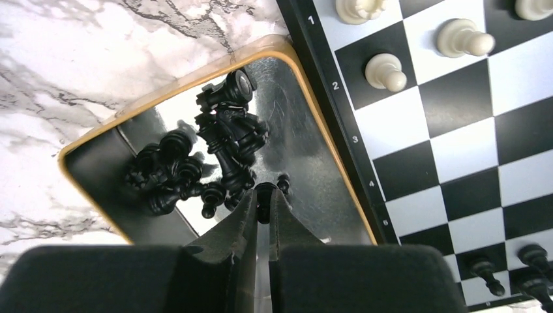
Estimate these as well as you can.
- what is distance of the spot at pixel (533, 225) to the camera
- 17.7 cm.
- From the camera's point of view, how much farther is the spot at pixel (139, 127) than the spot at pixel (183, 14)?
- 2.7 cm.
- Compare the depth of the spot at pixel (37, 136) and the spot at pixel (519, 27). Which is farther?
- The spot at pixel (37, 136).
